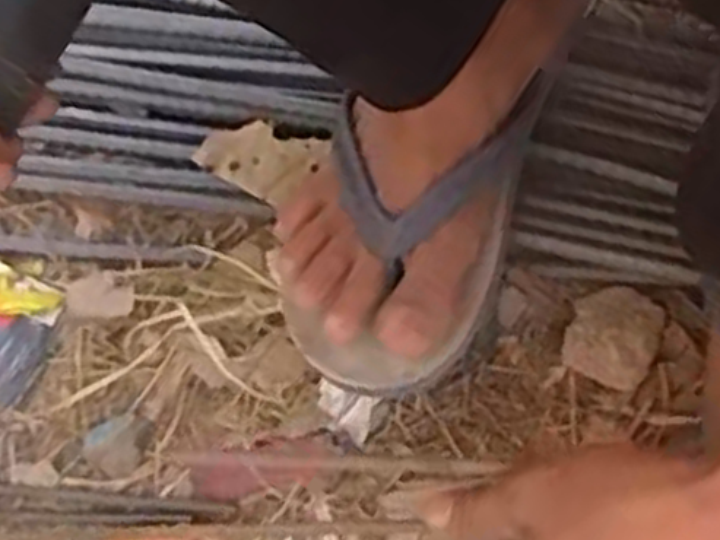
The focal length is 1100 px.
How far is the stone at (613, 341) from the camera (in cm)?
53.1
